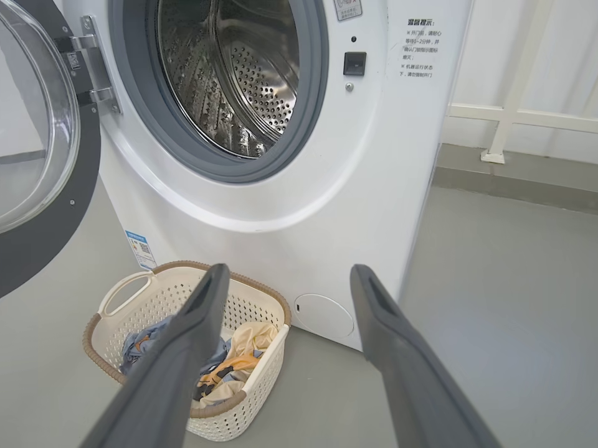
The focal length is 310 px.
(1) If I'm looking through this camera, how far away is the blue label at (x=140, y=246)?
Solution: 25.1 inches
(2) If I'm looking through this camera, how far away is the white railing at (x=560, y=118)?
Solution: 36.2 inches
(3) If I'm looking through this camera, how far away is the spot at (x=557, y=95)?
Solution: 36.8 inches
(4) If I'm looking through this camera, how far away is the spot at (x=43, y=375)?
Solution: 19.3 inches
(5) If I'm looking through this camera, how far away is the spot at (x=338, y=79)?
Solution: 12.4 inches
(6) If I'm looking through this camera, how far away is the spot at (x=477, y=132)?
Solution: 42.7 inches
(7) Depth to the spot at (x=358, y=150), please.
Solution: 13.5 inches
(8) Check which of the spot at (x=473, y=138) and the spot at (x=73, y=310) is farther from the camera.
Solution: The spot at (x=473, y=138)
